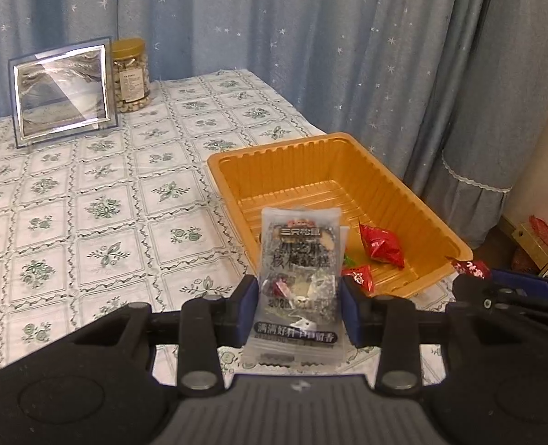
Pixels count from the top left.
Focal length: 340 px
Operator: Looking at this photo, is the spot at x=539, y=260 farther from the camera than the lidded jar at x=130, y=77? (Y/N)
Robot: Y
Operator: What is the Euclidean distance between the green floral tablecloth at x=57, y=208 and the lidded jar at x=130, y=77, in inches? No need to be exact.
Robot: It's about 13 inches.
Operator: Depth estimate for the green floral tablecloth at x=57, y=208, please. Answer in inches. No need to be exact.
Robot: Roughly 16 inches from the viewpoint.
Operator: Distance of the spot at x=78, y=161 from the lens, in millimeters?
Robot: It's roughly 500 millimeters from the lens.
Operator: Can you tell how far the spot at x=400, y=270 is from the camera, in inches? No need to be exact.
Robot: Around 15 inches.
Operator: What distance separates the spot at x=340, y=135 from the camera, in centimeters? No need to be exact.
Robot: Approximately 48 centimeters.
